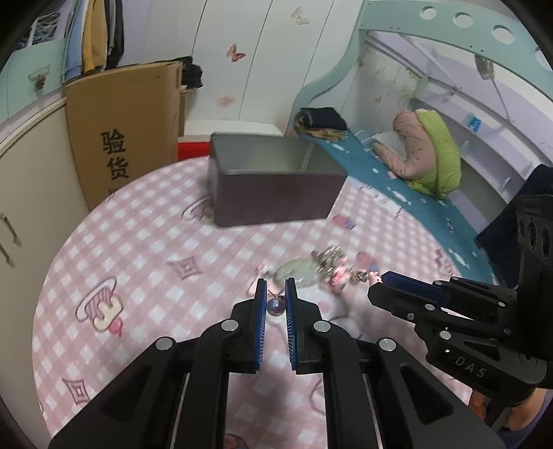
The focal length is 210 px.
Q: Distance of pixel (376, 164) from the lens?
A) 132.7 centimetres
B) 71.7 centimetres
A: A) 132.7 centimetres
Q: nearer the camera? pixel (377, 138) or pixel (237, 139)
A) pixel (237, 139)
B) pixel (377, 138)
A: A) pixel (237, 139)
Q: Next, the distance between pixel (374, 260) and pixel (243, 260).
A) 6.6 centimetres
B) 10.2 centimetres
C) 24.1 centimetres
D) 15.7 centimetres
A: D) 15.7 centimetres
